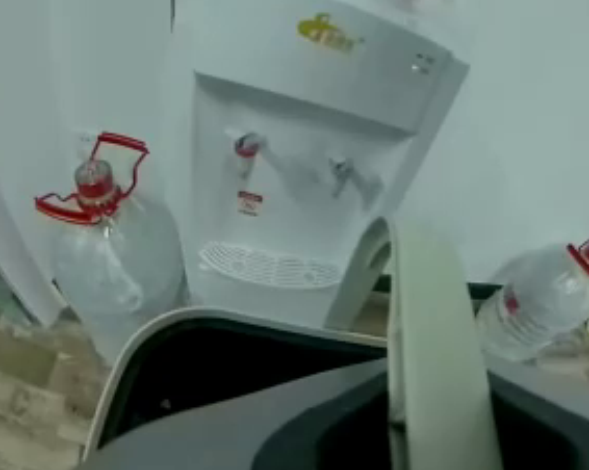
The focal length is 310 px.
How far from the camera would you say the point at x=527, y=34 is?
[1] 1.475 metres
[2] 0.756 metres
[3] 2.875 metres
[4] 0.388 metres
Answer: 4
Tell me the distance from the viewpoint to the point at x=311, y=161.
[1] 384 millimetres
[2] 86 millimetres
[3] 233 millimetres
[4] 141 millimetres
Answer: 1
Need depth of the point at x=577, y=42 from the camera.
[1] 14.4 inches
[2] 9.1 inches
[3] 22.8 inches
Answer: 1
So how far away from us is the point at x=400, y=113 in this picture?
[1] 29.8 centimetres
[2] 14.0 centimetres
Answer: 1
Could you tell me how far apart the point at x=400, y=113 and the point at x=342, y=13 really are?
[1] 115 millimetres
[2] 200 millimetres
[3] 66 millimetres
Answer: 1
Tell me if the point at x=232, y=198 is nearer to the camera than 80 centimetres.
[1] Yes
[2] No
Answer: 1
